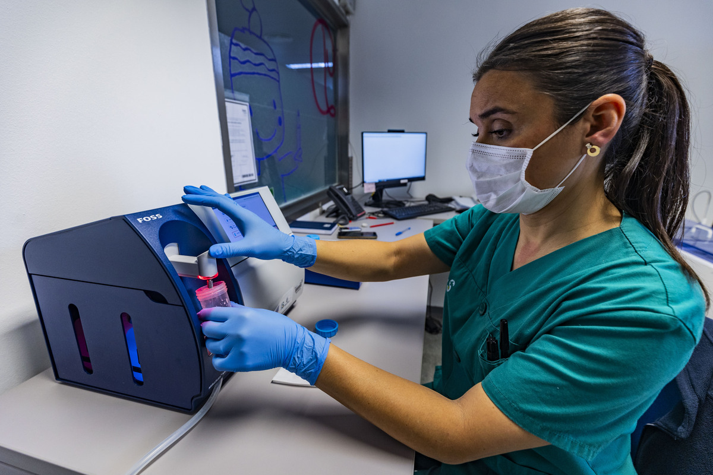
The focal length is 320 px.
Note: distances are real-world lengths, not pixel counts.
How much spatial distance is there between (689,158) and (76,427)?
125 centimetres

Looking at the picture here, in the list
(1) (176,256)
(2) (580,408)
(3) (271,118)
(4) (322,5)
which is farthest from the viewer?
(4) (322,5)

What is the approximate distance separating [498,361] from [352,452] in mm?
309

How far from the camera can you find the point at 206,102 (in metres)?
1.04

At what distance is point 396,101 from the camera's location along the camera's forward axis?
2.50 metres

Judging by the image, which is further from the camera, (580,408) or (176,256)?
(176,256)

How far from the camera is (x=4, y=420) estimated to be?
0.54 m

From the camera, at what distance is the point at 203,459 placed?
19.8 inches

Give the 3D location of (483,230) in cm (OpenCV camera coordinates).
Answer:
(35, -2, 90)

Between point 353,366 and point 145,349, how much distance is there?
363 mm

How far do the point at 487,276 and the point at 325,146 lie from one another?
187 cm

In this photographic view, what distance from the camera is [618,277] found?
52 centimetres

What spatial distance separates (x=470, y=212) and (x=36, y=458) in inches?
41.7

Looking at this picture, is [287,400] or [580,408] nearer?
[580,408]

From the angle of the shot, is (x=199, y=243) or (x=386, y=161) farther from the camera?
(x=386, y=161)

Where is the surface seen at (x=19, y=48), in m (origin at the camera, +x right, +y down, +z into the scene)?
(-0.61, -0.34, 0.58)

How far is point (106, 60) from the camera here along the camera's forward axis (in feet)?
2.37

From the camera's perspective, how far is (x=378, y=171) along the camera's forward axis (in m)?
2.21

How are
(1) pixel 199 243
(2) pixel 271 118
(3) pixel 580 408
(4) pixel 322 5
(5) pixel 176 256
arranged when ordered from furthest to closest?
(4) pixel 322 5 → (2) pixel 271 118 → (1) pixel 199 243 → (5) pixel 176 256 → (3) pixel 580 408

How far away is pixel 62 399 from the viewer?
0.60 meters

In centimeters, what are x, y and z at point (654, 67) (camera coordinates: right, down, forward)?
(58, -33, 62)

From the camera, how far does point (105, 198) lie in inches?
29.3

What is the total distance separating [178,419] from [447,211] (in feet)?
6.07
